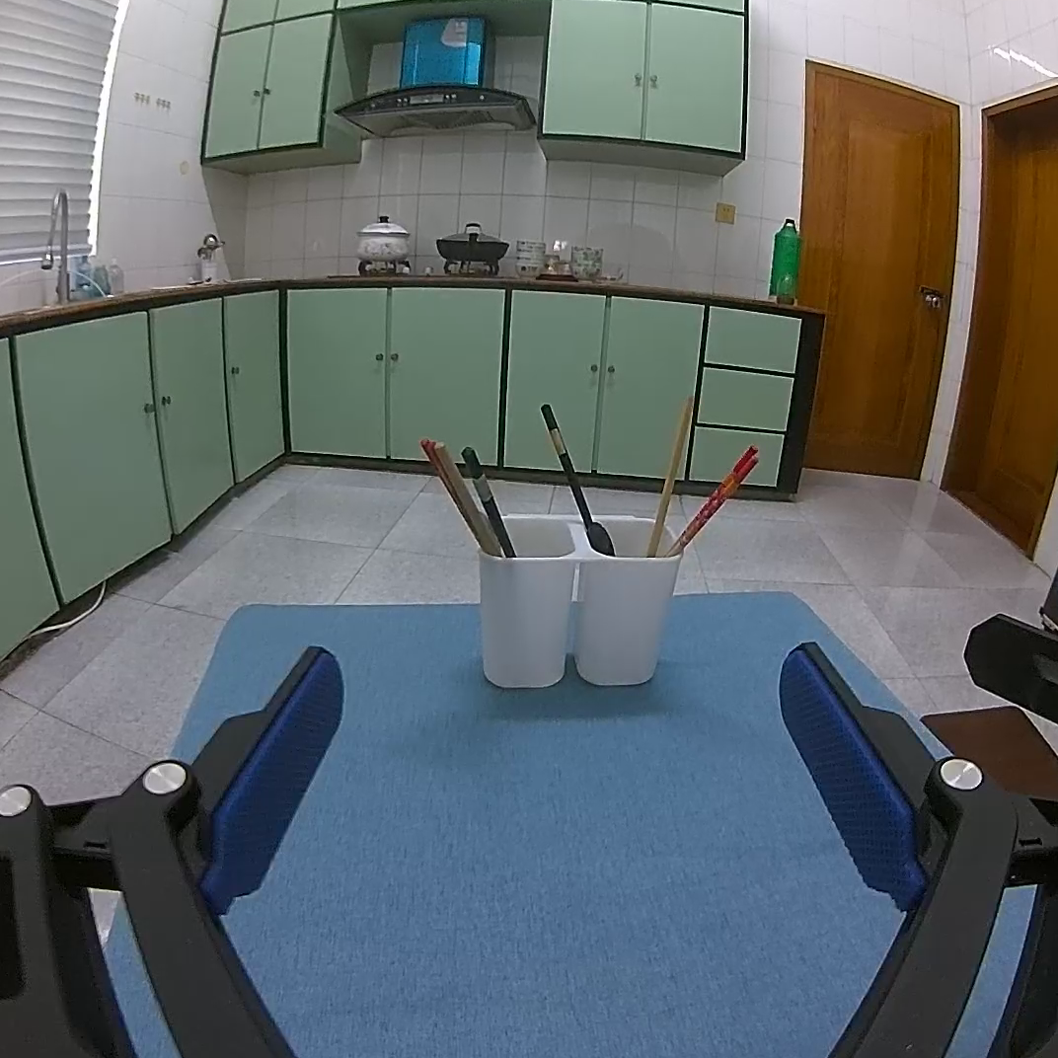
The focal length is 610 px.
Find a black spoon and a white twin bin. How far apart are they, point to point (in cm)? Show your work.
Black spoon: pixel (601, 544), depth: about 45.8 cm
White twin bin: pixel (623, 593), depth: about 43.4 cm
Difference across the image: about 3.7 cm
Depth difference = 45.8 - 43.4 = 2.4 cm
Distance = sqrt(difference across the image^2 + depth difference^2) = sqrt(3.7^2 + 2.4^2) = 4.4 cm
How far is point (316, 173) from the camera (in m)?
2.42
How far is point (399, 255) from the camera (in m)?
2.28
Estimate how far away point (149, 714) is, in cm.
95.1
